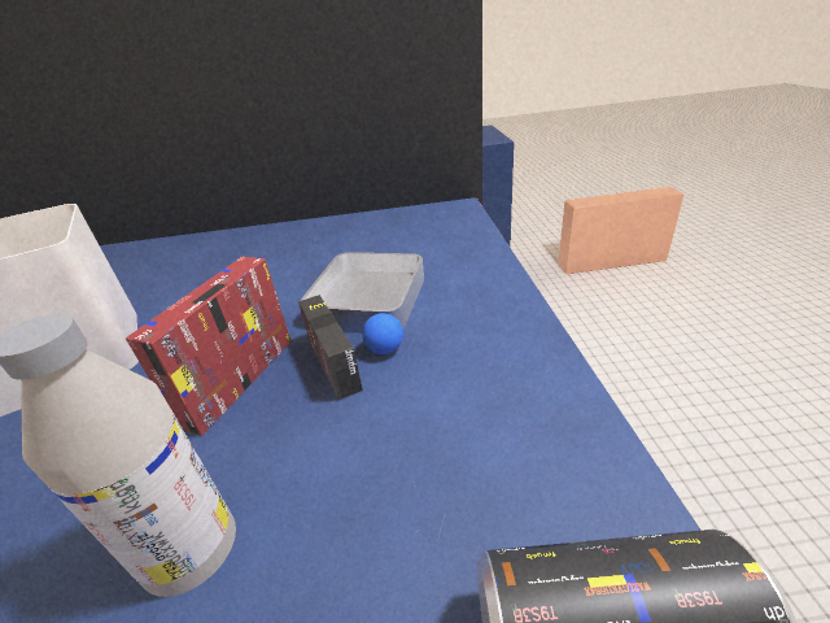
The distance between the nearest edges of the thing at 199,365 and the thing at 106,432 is 66 millimeters.
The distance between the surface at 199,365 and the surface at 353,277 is 245 millimeters.
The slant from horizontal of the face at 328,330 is 0 deg.
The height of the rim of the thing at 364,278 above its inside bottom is 25 millimeters.
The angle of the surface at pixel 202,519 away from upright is 0 deg.
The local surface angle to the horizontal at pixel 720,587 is 6 deg.
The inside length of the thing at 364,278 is 120 millimeters.
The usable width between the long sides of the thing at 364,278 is 107 millimeters.
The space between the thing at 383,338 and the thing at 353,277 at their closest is 6 millimeters.
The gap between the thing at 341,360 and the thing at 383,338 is 21 millimeters.
